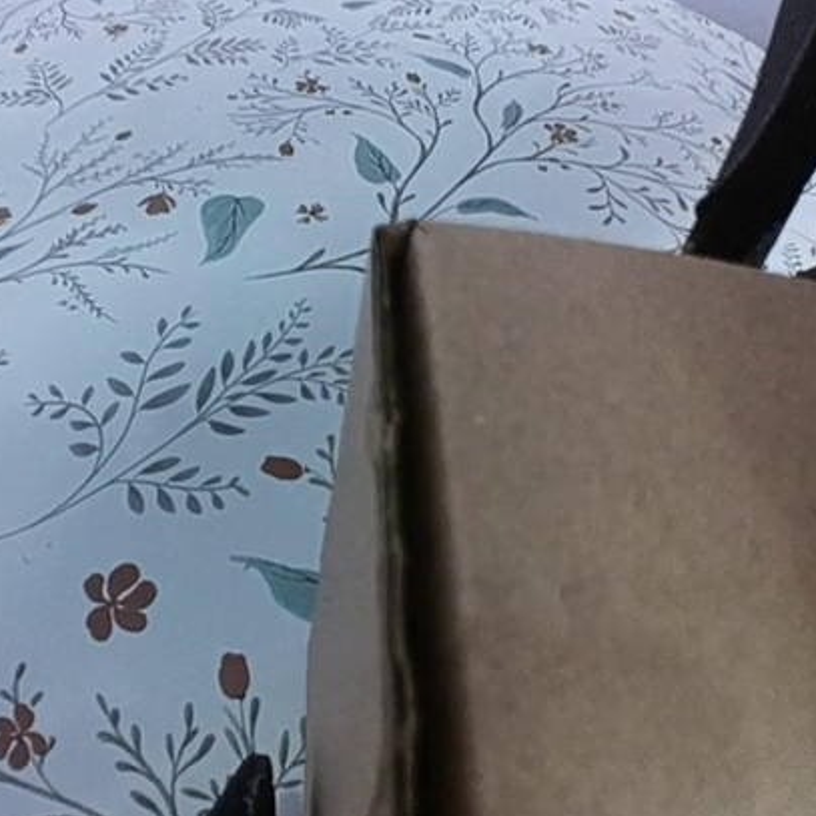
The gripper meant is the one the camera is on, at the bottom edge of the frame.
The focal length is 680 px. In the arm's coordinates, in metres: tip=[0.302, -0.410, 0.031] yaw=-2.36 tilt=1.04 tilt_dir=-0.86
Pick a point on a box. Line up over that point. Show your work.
Box: at (662, 646)
Where the gripper would land: (367, 788)
Error right in the picture ≈ 0.015 m
Error up in the picture ≈ 0.005 m
Picture right, in the arm's axes = (cos(yaw), sin(yaw)) = (cos(-2.36), sin(-2.36)) = (-0.710, -0.704)
Picture up, in the arm's axes = (-sin(yaw), cos(yaw)) = (0.704, -0.710)
Move = error right × picture right + error up × picture up = 0.015 × (-0.710, -0.704) + 0.005 × (0.704, -0.710) = (-0.007, -0.014) m
Goal = tip + move = (0.302, -0.410) + (-0.007, -0.014) = (0.295, -0.424) m
Length of the move = √((-0.007)² + (-0.014)²) = 0.016 m
Lined up already (within 0.02 m)? 0.016 < 0.02, so yes
